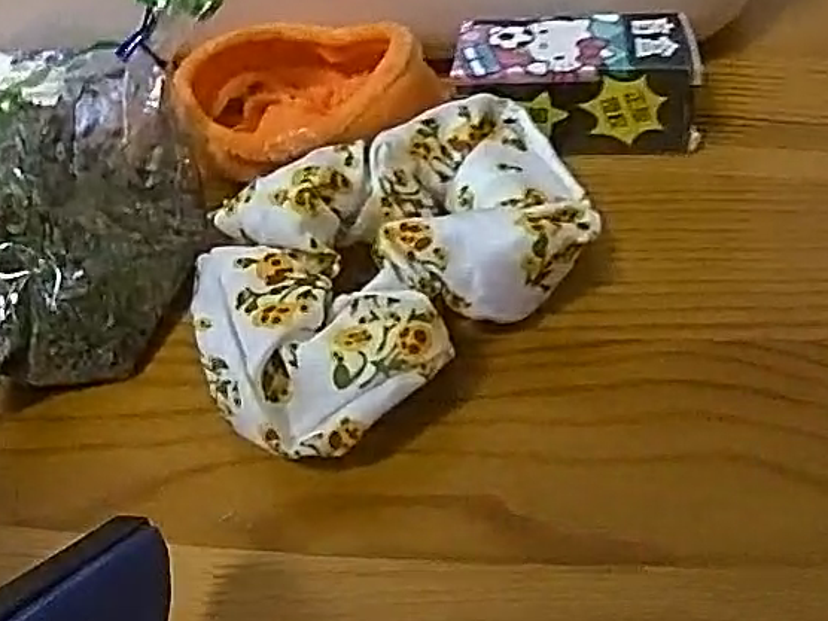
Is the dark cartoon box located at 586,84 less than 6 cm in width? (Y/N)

Y.

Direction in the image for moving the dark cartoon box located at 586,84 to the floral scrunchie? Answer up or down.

Down.

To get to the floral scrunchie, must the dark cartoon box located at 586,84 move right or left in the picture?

Left.

